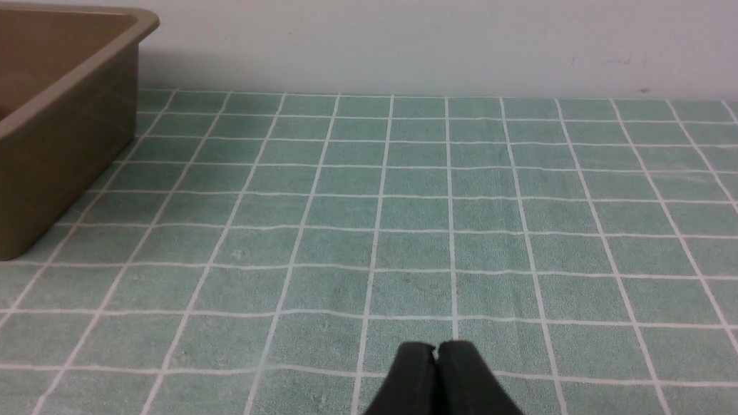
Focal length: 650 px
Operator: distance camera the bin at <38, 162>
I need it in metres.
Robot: 0.398 metres
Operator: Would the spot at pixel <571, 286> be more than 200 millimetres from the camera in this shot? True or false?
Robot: true
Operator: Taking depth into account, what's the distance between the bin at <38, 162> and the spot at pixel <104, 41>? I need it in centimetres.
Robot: 15.1 centimetres
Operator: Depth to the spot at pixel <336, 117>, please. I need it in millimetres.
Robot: 559 millimetres
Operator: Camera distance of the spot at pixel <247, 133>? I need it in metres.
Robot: 0.539 metres
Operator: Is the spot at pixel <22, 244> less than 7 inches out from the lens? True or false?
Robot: false
